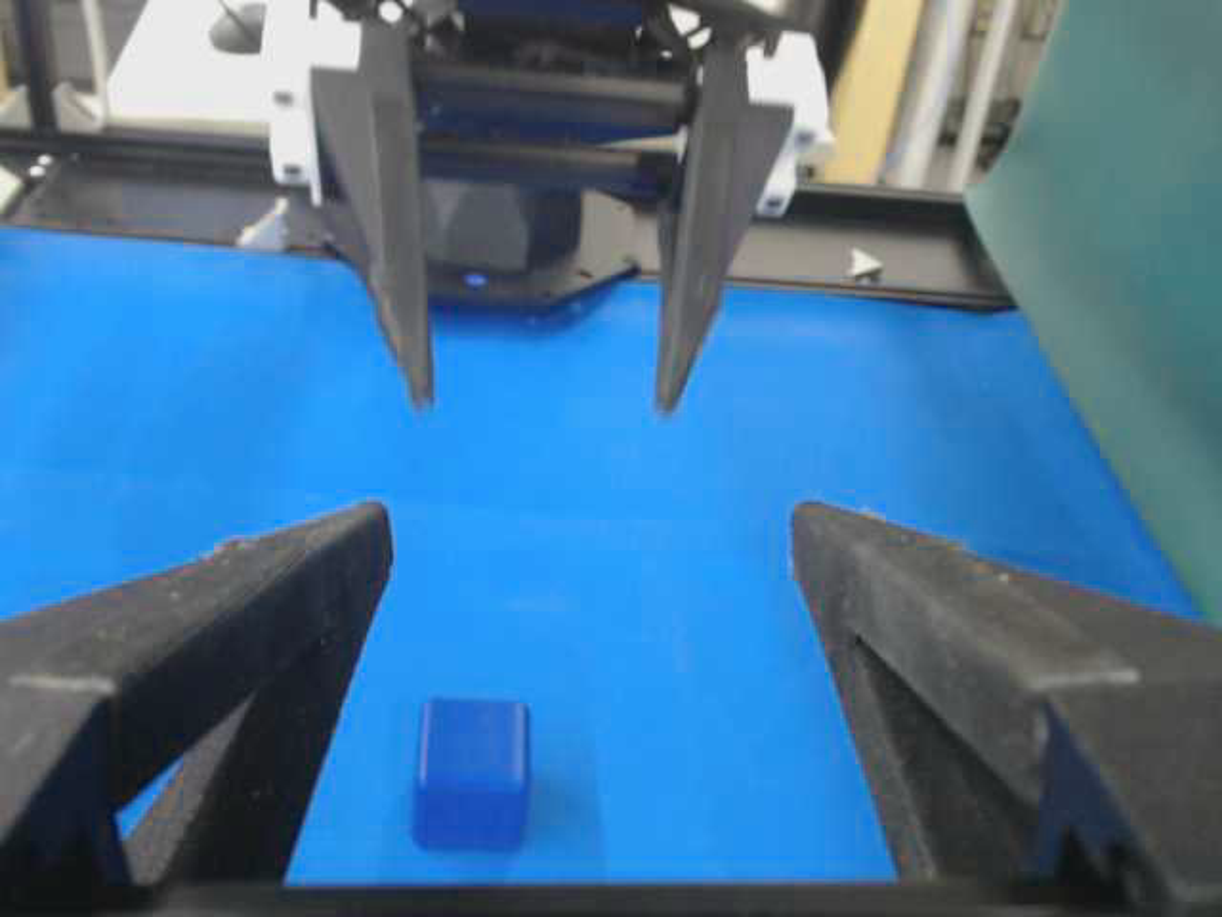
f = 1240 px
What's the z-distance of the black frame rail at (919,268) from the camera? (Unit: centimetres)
It's 88.1 centimetres away.
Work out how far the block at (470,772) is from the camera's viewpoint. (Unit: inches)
Maybe 16.5 inches.
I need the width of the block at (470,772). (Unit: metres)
It's about 0.038 metres across.
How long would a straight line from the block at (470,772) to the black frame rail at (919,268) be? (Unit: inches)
It comes to 23.2 inches.
